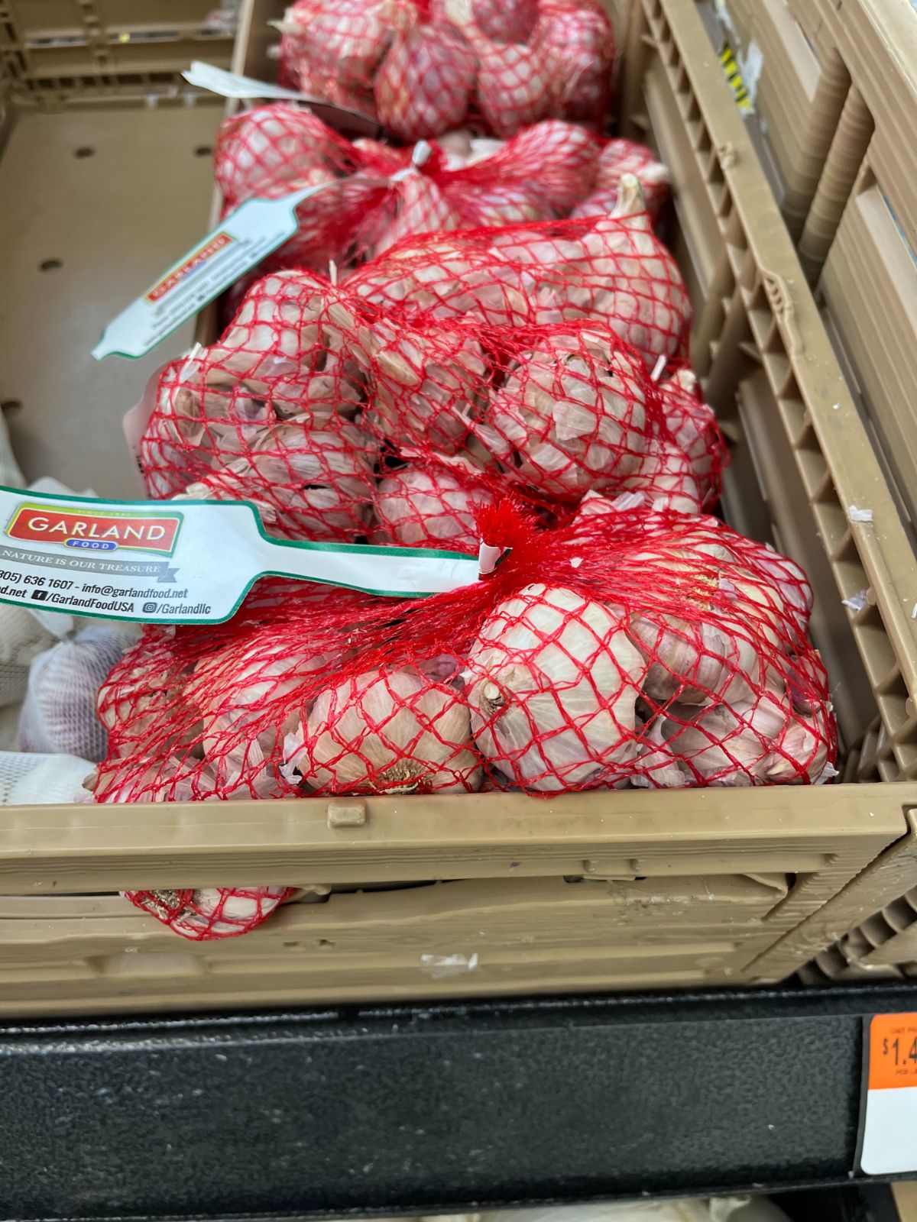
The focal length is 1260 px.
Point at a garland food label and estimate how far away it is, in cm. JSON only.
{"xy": [203, 273], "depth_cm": 47.7}
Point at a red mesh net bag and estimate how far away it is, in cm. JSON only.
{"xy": [492, 678], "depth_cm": 34.2}
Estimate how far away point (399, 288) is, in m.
0.43
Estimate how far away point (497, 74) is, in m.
0.59
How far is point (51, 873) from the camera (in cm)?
32.9
